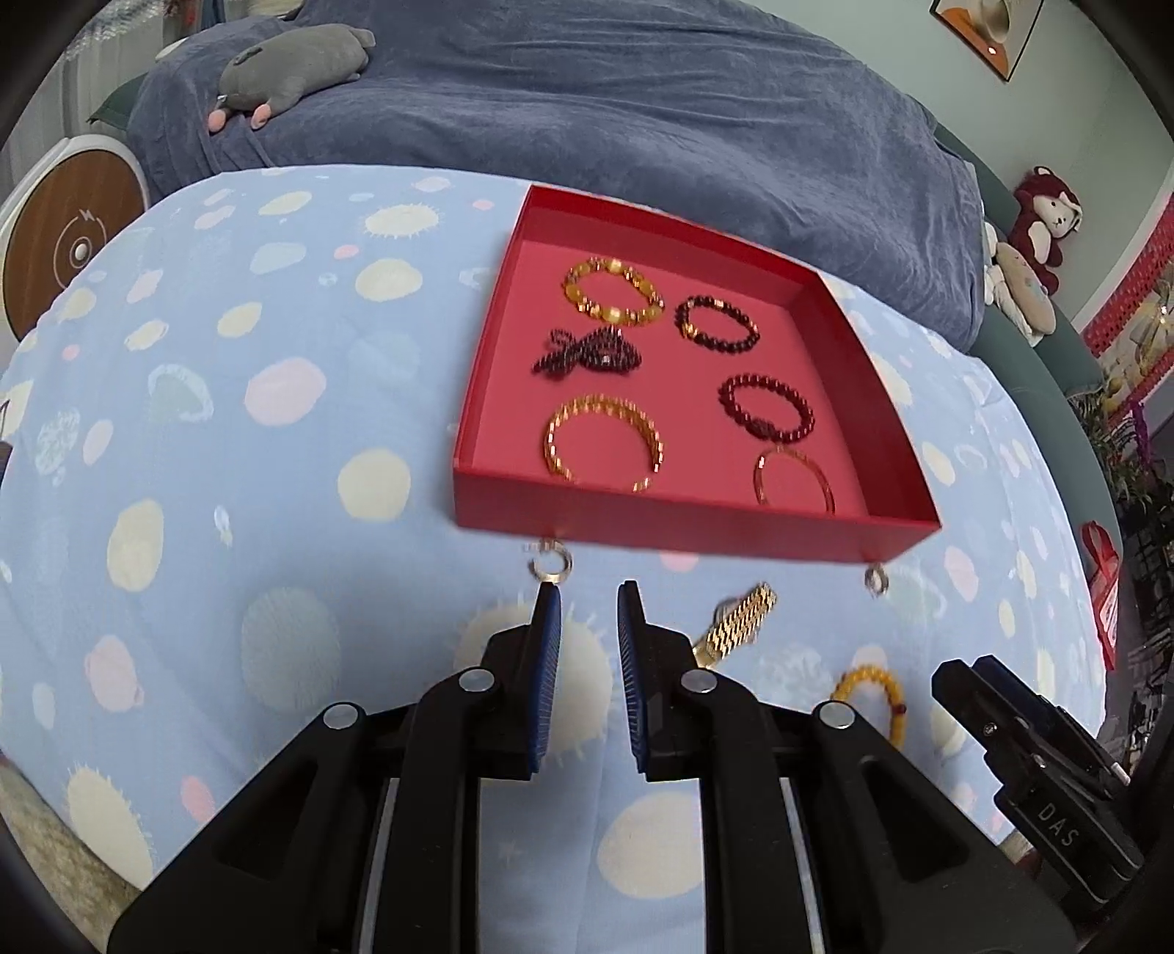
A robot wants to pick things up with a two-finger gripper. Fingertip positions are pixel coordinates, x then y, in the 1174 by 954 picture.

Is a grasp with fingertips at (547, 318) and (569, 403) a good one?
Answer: Yes

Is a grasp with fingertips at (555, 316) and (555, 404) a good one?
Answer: Yes

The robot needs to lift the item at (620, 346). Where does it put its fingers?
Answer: [[531, 351], [648, 355]]

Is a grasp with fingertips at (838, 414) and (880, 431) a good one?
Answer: Yes

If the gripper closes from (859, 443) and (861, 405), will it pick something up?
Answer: No

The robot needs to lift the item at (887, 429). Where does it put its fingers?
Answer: [[775, 501], [798, 591]]

